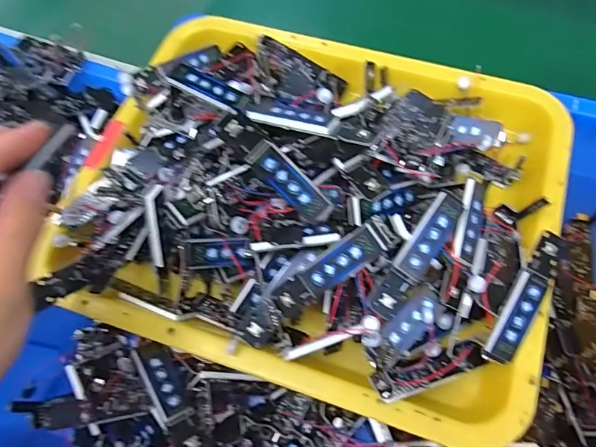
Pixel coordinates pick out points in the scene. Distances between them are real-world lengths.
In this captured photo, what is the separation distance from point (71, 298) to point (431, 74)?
0.300 m

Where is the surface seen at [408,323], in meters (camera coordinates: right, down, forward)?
(0.063, 0.056, 0.241)

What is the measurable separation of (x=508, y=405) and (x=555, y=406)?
79 mm

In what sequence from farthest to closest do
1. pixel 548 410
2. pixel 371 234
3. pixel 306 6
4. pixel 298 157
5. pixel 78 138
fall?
1. pixel 306 6
2. pixel 78 138
3. pixel 548 410
4. pixel 298 157
5. pixel 371 234

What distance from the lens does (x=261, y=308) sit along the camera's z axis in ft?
0.862

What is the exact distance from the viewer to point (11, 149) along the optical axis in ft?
0.682

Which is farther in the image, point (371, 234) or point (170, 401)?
point (170, 401)

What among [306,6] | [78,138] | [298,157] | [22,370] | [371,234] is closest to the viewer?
[371,234]

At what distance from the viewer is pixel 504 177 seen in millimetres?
308

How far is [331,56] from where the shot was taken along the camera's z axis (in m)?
0.360

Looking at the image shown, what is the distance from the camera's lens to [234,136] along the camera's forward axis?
0.782ft

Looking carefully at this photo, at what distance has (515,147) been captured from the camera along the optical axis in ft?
1.063

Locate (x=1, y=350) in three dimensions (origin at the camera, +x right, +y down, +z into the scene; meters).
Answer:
(-0.128, 0.055, 0.201)

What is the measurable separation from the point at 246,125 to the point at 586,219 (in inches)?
11.01

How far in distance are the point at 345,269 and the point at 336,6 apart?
55.9cm

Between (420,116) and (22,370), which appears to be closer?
(420,116)

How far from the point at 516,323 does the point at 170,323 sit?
0.670 ft

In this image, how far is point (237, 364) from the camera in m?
0.258

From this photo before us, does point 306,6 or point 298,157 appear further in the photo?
point 306,6

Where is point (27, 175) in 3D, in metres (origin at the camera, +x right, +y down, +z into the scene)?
(-0.127, -0.023, 0.217)

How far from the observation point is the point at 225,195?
25.5 cm

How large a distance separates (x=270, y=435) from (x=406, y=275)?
13.8 centimetres

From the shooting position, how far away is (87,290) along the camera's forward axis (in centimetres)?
29.2
